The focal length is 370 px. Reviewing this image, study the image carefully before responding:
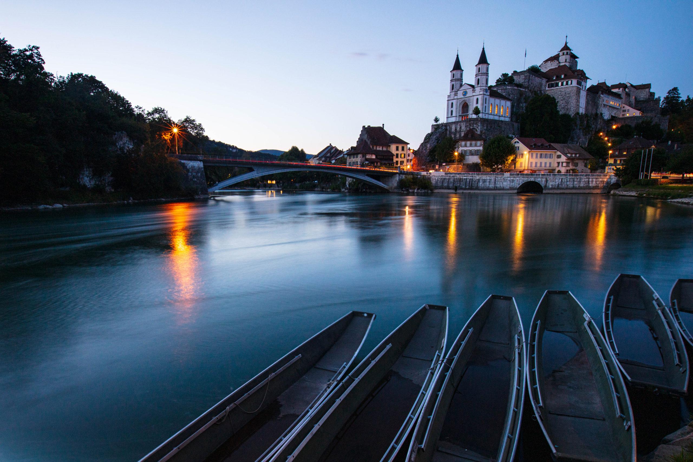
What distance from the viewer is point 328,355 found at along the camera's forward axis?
643 cm

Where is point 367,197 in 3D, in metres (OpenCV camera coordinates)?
(4.13, -6.70, 73.56)

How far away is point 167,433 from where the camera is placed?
5.42m

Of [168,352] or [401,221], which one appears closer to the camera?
[168,352]

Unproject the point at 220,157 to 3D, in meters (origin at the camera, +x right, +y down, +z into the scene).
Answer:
(-21.37, -12.44, 62.50)

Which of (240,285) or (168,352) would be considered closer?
(168,352)

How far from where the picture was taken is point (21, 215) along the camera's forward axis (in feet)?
111

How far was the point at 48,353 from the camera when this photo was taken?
8.37 m

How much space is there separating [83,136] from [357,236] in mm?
39429

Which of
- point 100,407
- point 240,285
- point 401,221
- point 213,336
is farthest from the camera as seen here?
point 401,221

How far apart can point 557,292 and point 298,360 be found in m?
6.51

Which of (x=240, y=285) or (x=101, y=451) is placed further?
(x=240, y=285)

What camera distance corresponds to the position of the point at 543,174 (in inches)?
2803

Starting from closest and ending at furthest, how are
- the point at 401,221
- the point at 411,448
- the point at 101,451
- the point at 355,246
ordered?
the point at 411,448
the point at 101,451
the point at 355,246
the point at 401,221

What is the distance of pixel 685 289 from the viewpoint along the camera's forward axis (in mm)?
9953

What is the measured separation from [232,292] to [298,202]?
162 feet

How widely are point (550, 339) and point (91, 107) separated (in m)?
54.6

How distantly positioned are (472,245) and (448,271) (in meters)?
6.63

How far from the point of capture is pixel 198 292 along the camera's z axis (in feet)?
42.9

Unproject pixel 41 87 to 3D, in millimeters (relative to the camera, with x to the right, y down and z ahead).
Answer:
(-31442, -14752, 37969)

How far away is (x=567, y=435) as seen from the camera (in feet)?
14.8

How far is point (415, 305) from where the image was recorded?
36.6 ft

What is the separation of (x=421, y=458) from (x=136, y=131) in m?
59.2
